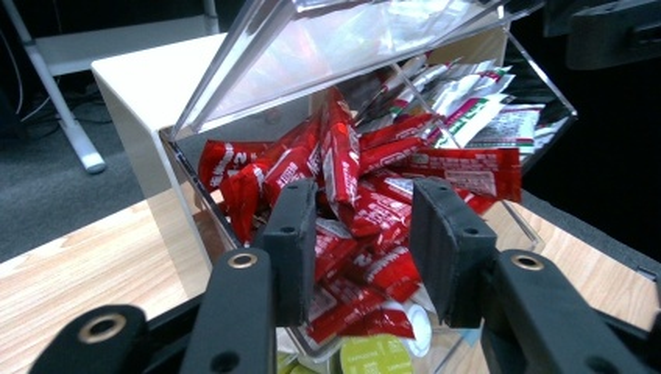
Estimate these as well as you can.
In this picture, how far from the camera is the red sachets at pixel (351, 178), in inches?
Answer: 4.8 in.
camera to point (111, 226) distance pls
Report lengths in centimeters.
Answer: 38.3 cm.
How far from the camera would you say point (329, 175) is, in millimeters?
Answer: 126 mm.
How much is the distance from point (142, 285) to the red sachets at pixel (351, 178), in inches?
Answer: 12.0 in.
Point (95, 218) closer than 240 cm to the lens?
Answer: Yes.
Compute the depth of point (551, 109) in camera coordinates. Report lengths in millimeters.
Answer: 252 mm.
